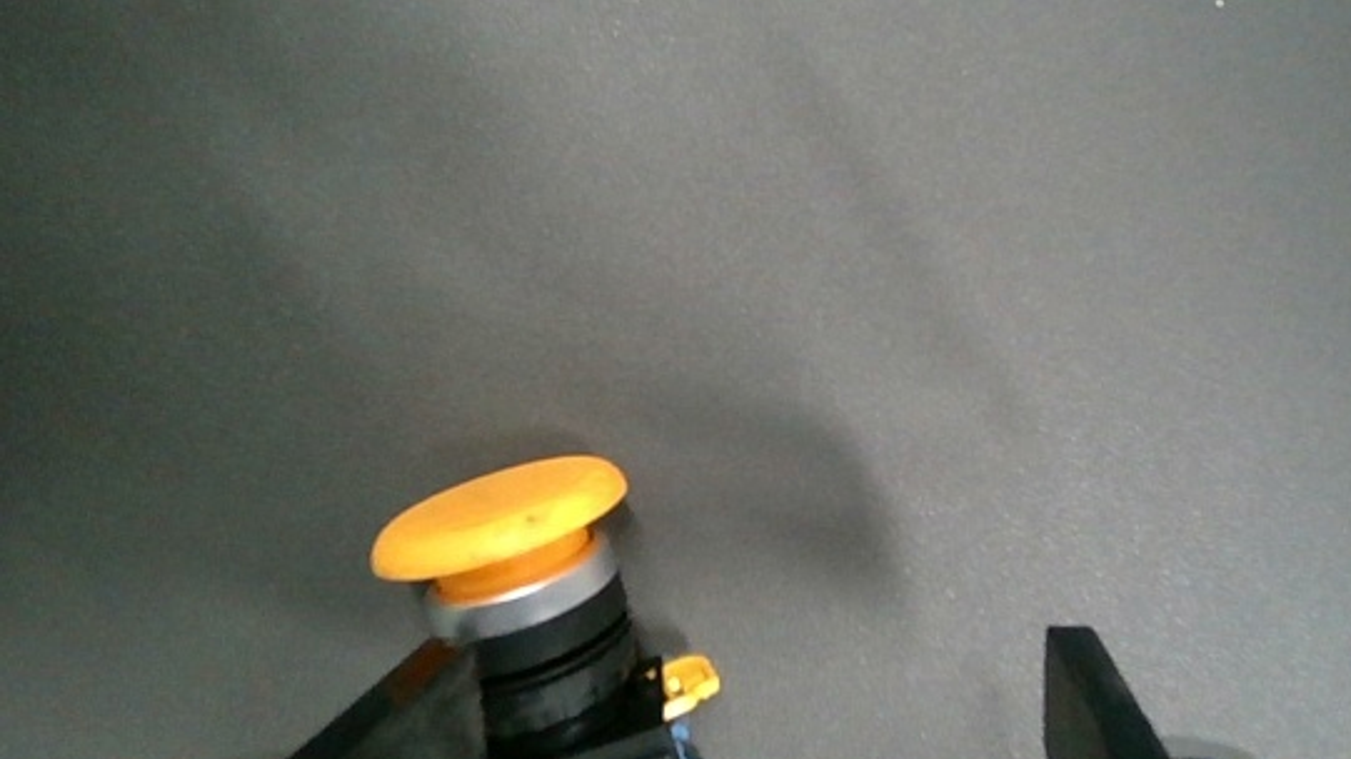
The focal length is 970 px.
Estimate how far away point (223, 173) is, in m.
0.16
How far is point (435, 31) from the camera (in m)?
0.17
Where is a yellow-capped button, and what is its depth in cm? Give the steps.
Location: (503, 530)
Endpoints: (377, 574), (625, 491)
Apparent size = sqrt((625 - 377)^2 + (574 - 491)^2) = 262 px
Real size: about 3.9 cm
Depth = focal length * real size / apparent size = 970 * 3.9 / 262 = 14.4 cm
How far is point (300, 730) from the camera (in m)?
0.17
